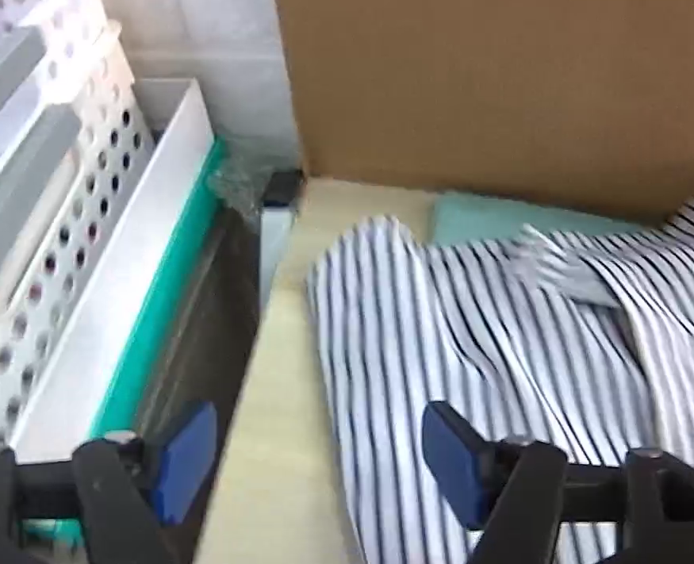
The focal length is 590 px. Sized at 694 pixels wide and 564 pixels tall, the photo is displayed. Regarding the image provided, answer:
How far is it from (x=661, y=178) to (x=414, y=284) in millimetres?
134

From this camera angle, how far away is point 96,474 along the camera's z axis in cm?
8.2

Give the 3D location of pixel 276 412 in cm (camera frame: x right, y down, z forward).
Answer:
(-2.9, 5.4, 24.3)

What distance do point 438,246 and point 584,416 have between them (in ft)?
0.350

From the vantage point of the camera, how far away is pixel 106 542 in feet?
0.215

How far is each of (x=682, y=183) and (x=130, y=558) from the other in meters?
0.281

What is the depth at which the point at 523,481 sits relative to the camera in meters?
0.084

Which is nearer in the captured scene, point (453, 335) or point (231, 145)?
point (453, 335)

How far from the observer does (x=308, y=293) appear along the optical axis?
0.268 meters

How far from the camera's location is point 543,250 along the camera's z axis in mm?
250

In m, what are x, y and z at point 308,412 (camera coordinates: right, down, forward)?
(-0.016, 0.054, 0.242)

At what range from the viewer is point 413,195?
1.007ft

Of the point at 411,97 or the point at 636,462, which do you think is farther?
the point at 411,97

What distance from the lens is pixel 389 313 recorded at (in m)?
0.236

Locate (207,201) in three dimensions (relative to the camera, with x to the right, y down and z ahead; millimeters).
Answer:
(-72, -41, 300)

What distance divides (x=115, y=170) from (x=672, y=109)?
25.3cm

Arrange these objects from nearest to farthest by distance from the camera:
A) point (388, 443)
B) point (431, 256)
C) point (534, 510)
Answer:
point (534, 510) < point (388, 443) < point (431, 256)

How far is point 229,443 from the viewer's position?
23.6 centimetres

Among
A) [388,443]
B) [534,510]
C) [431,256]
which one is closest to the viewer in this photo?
[534,510]

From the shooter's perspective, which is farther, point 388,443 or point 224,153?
point 224,153

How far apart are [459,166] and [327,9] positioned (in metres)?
0.101

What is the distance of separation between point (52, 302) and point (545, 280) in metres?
0.204

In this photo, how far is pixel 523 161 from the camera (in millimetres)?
268
